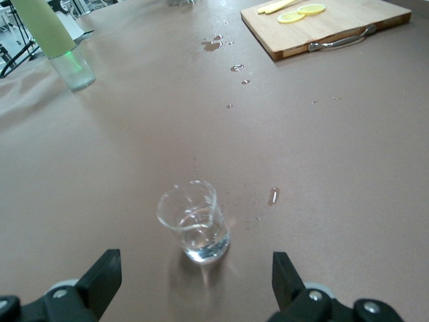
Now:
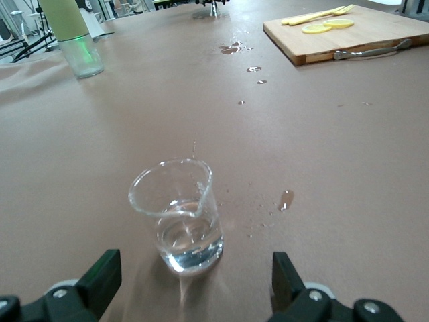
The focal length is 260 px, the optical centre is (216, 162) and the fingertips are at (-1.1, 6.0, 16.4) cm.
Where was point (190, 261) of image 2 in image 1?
[207, 254]
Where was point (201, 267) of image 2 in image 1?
[216, 257]
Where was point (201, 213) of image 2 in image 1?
[212, 224]
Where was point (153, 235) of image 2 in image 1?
[177, 240]
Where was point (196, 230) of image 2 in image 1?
[208, 231]
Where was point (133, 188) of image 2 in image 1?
[159, 211]
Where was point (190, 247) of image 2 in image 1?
[205, 244]
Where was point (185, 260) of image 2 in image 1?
[203, 253]
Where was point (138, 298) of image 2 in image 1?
[174, 283]
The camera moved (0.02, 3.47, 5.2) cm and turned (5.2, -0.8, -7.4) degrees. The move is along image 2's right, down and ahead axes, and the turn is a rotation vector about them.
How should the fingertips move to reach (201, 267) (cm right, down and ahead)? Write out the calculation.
Same point in image 1: (216, 257)
Lens distortion: small
Corrected for the turn = (216, 257) rotated by (-5.2, 0.8, 7.4) degrees = (205, 284)
Parallax in y = 284 - 267 = 17 px
Pixels from centre = 284 - 162 = 122 px
Depth = (focal length × move down - pixels from centre × move ahead) / parallax = (260 × 3.47 - 122 × 5.2) / 17 = (902.2 - 634.4) / 17 = 267.8 / 17 = 15.8 cm
Right of the camera = (x - centre x) × depth / focal length = (201 - 216) × 15.8 / 260 = -0.9 cm
Down from the camera = (y - centre y) × depth / focal length = (267 - 162) × 15.8 / 260 = 6.4 cm
Offset = (right, down, depth) - fingertips = (-0.9, 6.4, 15.8) - (-1.1, 6.0, 16.4) = (0.2, 0.4, -0.6) cm
Would closing now pinch that exact spot? yes
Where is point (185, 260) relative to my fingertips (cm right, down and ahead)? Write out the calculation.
Same point in image 1: (203, 253)
Lens distortion: small
Corrected for the turn = (203, 253) rotated by (-5.2, 0.8, 7.4) degrees = (193, 278)
Parallax in y = 278 - 260 = 18 px
Pixels from centre = 278 - 162 = 116 px
Depth = (focal length × move down - pixels from centre × move ahead) / parallax = (260 × 3.47 - 116 × 5.2) / 18 = (902.2 - 603.2) / 18 = 299 / 18 = 16.6 cm
Right of the camera = (x - centre x) × depth / focal length = (185 - 216) × 16.6 / 260 = -2.0 cm
Down from the camera = (y - centre y) × depth / focal length = (260 - 162) × 16.6 / 260 = 6.3 cm
Offset = (right, down, depth) - fingertips = (-2.0, 6.3, 16.6) - (-1.1, 6.0, 16.4) = (-0.9, 0.3, 0.2) cm
Would closing now pinch that exact spot? yes
